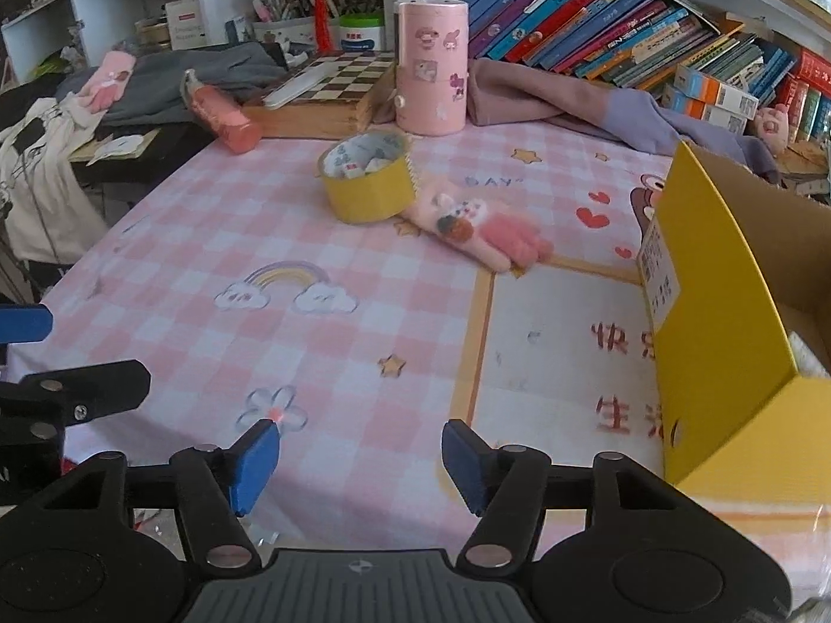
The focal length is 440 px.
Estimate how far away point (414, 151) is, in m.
0.46
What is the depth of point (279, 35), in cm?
73.0
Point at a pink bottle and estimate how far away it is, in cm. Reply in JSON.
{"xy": [433, 25], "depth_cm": 38.6}
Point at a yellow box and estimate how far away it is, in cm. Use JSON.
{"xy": [735, 314], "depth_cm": 15.9}
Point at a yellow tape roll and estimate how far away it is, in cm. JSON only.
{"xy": [374, 196], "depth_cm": 34.1}
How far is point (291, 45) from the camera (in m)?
0.73
